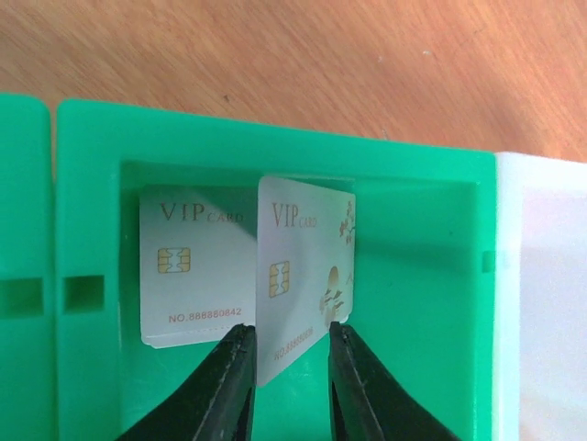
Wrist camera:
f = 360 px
If the white credit card at column 306, row 220 were turned to face the whitish card at column 198, row 231, would it be facing to the right or left in the photo?
[A] left
[B] right
=> [A] left
Suppose the white credit card at column 306, row 220 is to be moved into the whitish card at column 198, row 231's column of the photo. Is the needed shift toward the left?
[A] no
[B] yes
=> [B] yes
